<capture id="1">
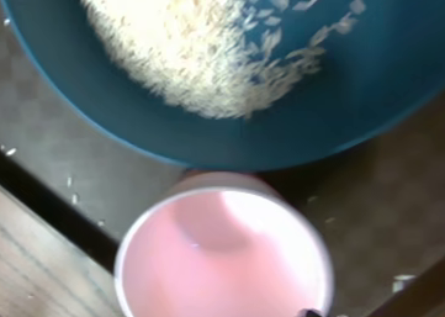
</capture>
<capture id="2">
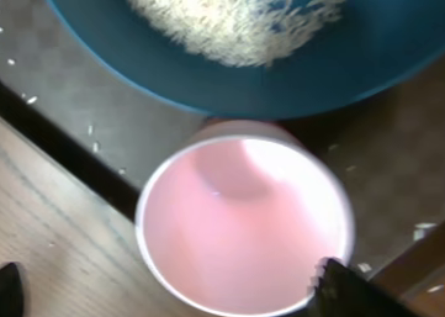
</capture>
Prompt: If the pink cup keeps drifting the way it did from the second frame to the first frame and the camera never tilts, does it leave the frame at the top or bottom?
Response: bottom

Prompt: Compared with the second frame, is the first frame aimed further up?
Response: yes

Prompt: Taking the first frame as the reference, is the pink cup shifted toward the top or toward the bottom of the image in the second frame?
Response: toward the top

